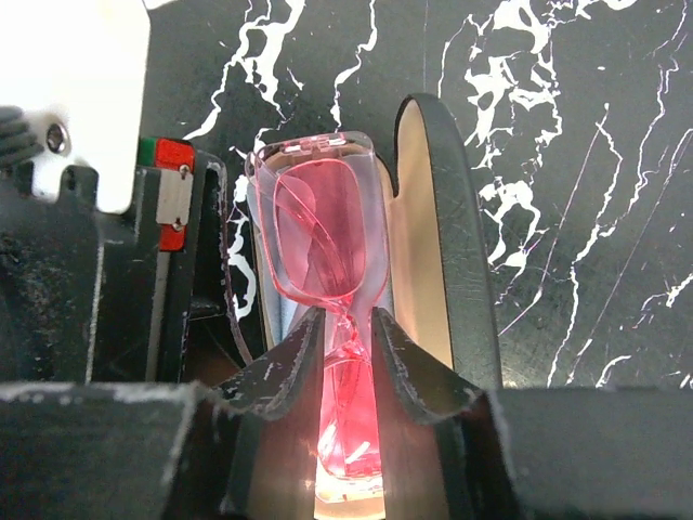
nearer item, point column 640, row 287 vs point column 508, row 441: point column 508, row 441
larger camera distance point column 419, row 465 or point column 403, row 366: point column 403, row 366
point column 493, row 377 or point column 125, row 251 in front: point column 125, row 251
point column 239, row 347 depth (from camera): 0.123 metres
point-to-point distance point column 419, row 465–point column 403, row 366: 0.031 metres
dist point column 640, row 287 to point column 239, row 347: 0.187 metres
